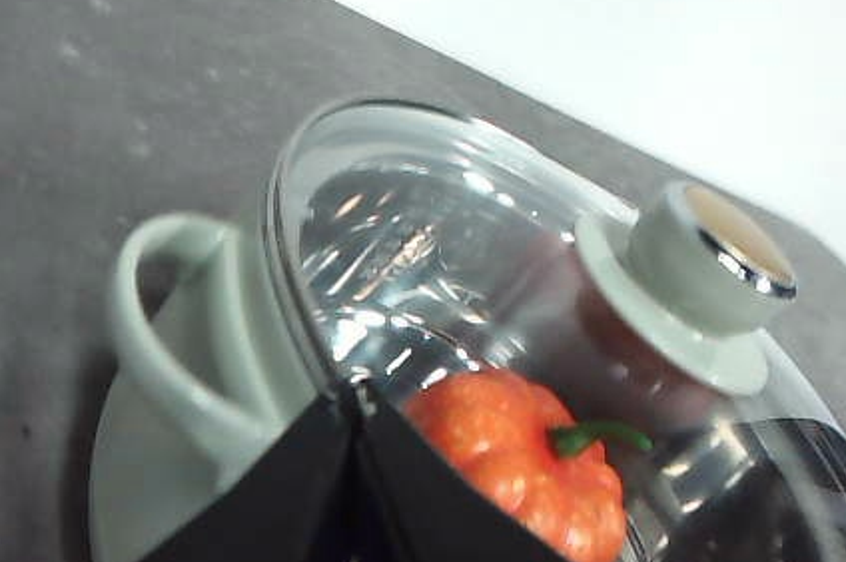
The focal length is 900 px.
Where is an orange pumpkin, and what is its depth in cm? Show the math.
Pixel: (515, 455)
Opposite edges: (445, 377), (623, 540)
Span in the image = √((623 - 445)² + (540 - 377)²) = 241 px
Physical span ≈ 7.5 cm
Distance = focal length × physical span / span in the image = 900 × 7.5 / 241 = 28.0 cm
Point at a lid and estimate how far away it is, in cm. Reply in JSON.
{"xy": [495, 268], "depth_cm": 38.2}
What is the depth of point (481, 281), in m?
0.384
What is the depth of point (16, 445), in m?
0.312
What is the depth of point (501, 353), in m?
0.373
